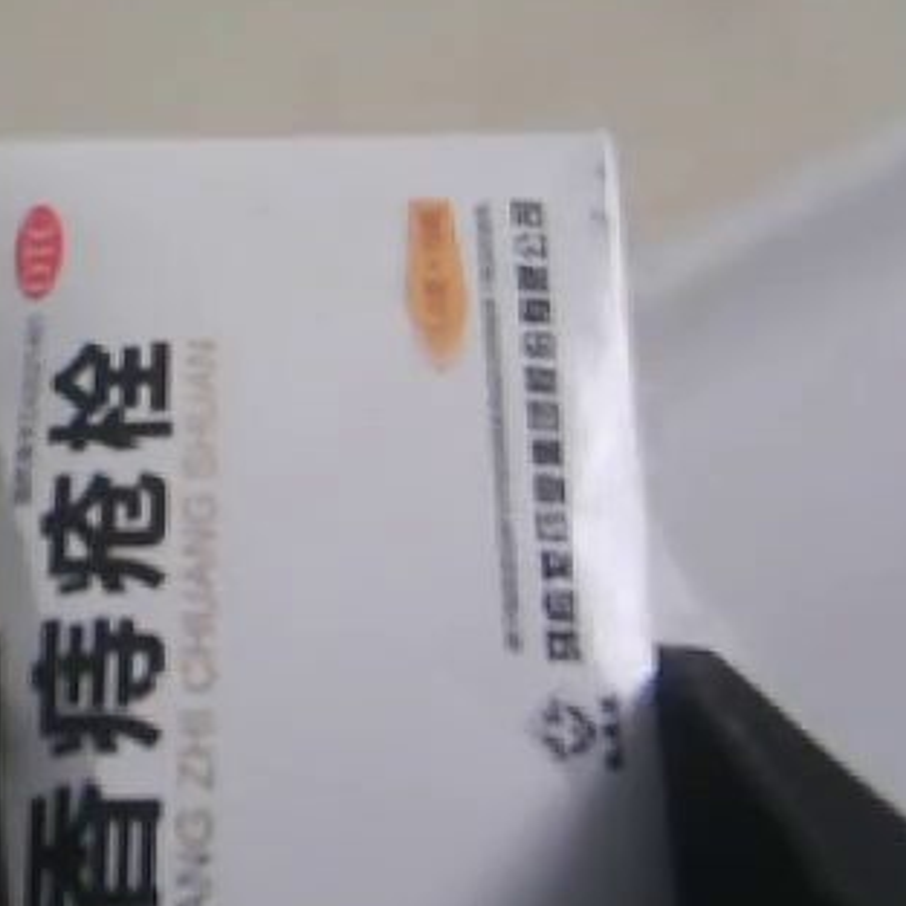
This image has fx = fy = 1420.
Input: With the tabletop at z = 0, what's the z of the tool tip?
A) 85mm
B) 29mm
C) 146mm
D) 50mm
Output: A) 85mm
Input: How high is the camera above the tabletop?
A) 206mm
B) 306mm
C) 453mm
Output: A) 206mm
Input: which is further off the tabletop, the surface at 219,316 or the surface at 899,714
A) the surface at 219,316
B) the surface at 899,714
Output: A) the surface at 219,316
